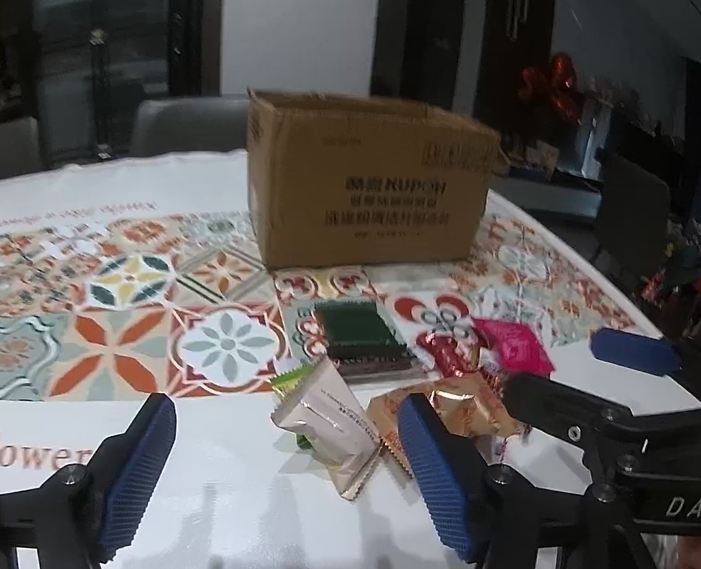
* **camera depth of the spot at 473,325:** 335 mm
* **the spot at 463,272 camera range:** 414 mm
* **the spot at 221,565 vs the spot at 130,95 farther:** the spot at 130,95
* **sensor-to-spot at 603,246 distance:** 1485 mm
* **lens-to-spot at 591,311 distance:** 396 mm
* **depth to the spot at 287,107:** 399 mm
* **real distance the spot at 603,246 to the spot at 287,107:** 1652 mm
